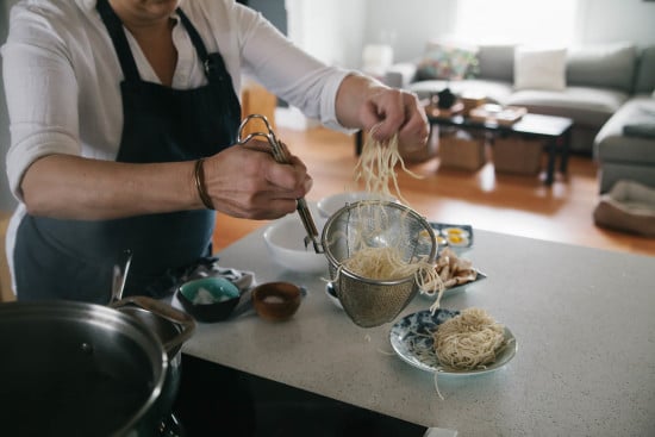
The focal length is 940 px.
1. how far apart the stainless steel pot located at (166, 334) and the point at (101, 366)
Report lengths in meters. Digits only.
0.16
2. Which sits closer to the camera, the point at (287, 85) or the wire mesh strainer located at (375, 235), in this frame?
wire mesh strainer located at (375, 235)
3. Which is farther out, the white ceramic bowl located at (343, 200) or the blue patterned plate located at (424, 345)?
white ceramic bowl
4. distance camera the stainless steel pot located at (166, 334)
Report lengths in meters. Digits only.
1.24
